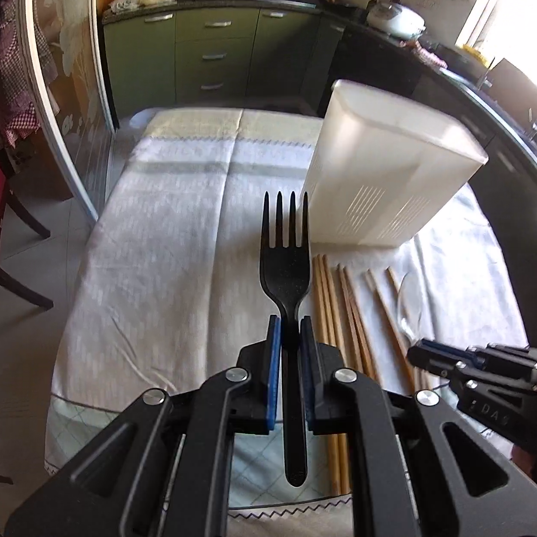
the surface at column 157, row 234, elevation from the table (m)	0.00
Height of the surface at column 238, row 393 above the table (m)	0.15
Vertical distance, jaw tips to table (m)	0.10
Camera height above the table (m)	0.23
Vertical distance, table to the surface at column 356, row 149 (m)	0.13
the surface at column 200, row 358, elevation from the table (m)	0.00
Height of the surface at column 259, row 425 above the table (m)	0.15
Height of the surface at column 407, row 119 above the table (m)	0.14
